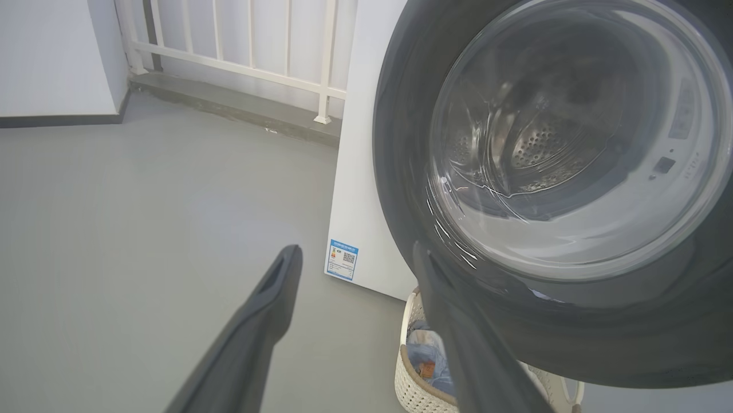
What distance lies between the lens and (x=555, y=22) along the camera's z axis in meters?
0.345

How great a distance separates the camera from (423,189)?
471mm

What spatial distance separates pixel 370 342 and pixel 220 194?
25.29 inches

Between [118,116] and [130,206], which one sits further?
[118,116]

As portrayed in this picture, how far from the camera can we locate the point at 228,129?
1.250 metres

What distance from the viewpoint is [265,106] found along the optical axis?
51.62 inches

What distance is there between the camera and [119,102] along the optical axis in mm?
1093

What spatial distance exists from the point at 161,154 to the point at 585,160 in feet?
4.092

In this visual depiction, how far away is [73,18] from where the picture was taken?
834mm

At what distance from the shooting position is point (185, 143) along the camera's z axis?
111.6 cm

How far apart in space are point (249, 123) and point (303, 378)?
113.9cm

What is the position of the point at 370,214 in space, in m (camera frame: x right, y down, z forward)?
(0.006, 0.032, 0.544)

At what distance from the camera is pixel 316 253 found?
750 mm

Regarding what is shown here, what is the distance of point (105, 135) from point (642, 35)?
155.0 cm

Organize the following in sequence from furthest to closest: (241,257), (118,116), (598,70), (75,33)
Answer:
(118,116) → (75,33) → (241,257) → (598,70)

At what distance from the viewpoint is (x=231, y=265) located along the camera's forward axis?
0.674 m

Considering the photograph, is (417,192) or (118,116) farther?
(118,116)

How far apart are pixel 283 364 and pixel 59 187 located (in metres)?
0.868

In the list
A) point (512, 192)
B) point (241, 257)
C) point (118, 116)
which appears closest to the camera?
point (512, 192)

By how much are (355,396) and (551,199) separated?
47.8cm

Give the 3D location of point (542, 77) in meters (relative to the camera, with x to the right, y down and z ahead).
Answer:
(0.248, -0.169, 0.395)

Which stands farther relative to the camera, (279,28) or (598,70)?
(279,28)

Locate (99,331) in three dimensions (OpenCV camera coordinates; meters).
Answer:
(-0.491, 0.246, 0.492)
